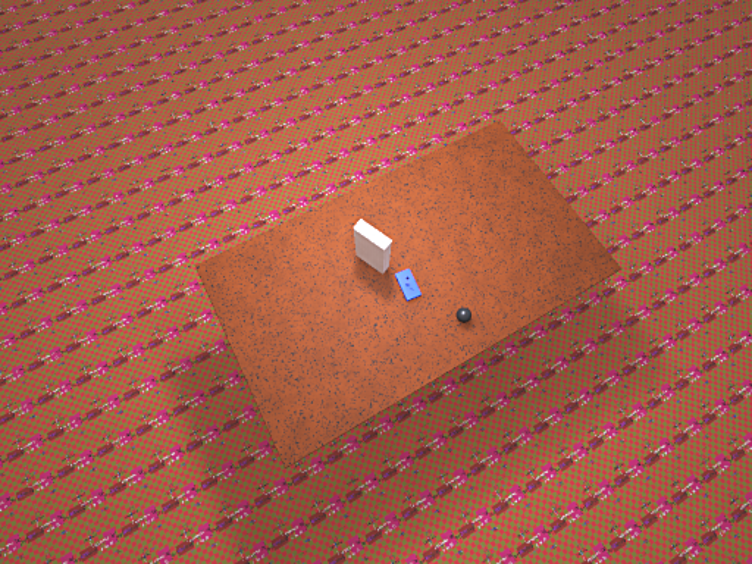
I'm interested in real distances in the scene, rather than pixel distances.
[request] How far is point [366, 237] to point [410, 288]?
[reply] 22.2 cm.
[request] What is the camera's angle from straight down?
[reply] 19 deg.
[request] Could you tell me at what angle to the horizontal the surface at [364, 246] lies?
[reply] 89 deg.
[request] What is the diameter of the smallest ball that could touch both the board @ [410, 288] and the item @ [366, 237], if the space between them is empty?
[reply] 3.1 cm.
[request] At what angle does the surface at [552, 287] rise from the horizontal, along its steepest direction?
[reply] 0 deg.
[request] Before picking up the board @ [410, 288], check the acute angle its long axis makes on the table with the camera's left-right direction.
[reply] 67 deg.
